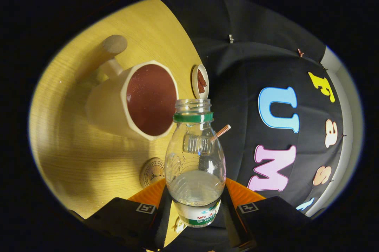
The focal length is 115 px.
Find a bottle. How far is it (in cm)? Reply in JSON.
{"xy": [195, 157], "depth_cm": 8.5}
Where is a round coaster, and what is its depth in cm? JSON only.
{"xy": [152, 172], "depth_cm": 21.8}
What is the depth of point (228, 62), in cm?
73.6
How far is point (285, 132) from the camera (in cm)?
56.6
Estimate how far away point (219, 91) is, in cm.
71.1
